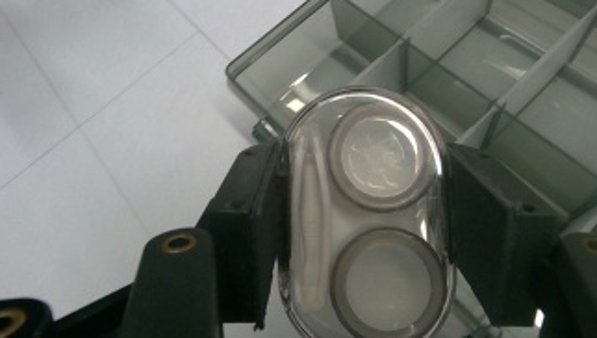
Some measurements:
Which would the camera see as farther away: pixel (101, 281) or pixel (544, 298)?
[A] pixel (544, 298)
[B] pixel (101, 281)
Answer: B
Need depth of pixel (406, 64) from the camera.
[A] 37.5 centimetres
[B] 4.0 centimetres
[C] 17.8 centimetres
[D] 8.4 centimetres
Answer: C
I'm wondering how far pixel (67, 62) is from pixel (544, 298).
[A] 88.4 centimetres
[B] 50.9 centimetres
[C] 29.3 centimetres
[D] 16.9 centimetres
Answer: C
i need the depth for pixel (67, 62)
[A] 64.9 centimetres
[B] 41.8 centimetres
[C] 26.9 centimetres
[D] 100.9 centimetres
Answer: C
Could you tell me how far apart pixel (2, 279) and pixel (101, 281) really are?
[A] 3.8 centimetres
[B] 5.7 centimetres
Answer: B
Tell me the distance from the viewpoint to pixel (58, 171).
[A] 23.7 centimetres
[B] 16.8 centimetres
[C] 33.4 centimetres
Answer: A
